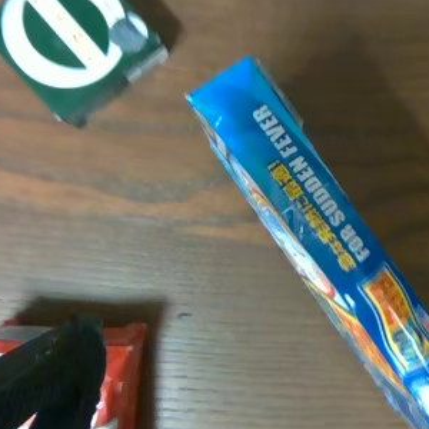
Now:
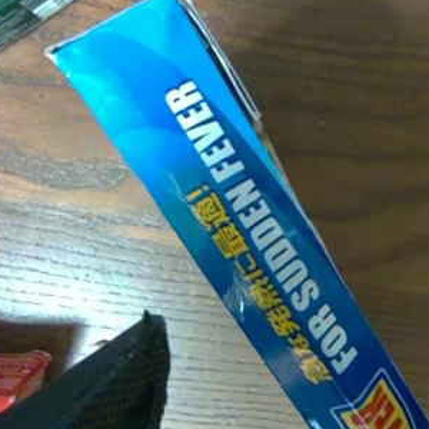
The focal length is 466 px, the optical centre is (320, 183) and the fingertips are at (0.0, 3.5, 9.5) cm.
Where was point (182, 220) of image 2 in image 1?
[265, 181]
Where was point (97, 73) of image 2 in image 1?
[213, 105]
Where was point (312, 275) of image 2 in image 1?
[340, 207]
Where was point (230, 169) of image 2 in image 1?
[290, 150]
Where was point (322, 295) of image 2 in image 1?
[346, 219]
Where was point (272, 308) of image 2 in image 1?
[319, 226]
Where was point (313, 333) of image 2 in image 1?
[343, 239]
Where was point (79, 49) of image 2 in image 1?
[202, 92]
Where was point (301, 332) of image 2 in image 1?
[336, 238]
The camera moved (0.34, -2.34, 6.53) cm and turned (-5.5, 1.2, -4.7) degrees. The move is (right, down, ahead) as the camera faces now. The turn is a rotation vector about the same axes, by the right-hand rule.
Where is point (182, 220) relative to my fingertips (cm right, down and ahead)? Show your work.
Same point in image 1: (265, 181)
Lens distortion: small
With the camera's turn undone = (265, 181) rotated by (5.5, -1.2, 4.7) degrees = (257, 131)
Disparity in y = 131 − 220 = -89 px
Pixels from centre = 131 − 183 = -52 px
Depth = (focal length × move down − pixels from centre × move ahead) ÷ disparity = (466 × (-2.34) − (-52) × 6.53) ÷ (-89) = (-1090.44 − (-339.56)) ÷ (-89) = -750.88 ÷ (-89) = 8.4 cm
Right of the camera = (x − centre x) × depth ÷ focal length = (182 − 320) × 8.4 ÷ 466 = -2.5 cm
Down from the camera = (y − centre y) × depth ÷ focal length = (220 − 183) × 8.4 ÷ 466 = 0.7 cm
Offset = (right, down, depth) − fingertips = (-2.5, 0.7, 8.4) − (0.0, 3.5, 9.5) = (-2.5, -2.8, -1.1) cm
Between the fingers? no
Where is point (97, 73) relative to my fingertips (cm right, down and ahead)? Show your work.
Same point in image 1: (213, 105)
Lens distortion: small
With the camera's turn undone = (213, 105) rotated by (5.5, -1.2, 4.7) degrees = (209, 48)
Disparity in x = 209 − 97 = 112 px
Pixels from centre = 209 − 320 = -111 px
Depth = (focal length × move right − pixels from centre × move ahead) ÷ disparity = (466 × 0.34 − (-111) × 6.53) ÷ 112 = (158.44 − (-724.83)) ÷ 112 = 883.27 ÷ 112 = 7.9 cm
Right of the camera = (x − centre x) × depth ÷ focal length = (97 − 320) × 7.9 ÷ 466 = -3.8 cm
Down from the camera = (y − centre y) × depth ÷ focal length = (73 − 183) × 7.9 ÷ 466 = -1.9 cm
Offset = (right, down, depth) − fingertips = (-3.8, -1.9, 7.9) − (0.0, 3.5, 9.5) = (-3.8, -5.4, -1.6) cm
Between the fingers? no
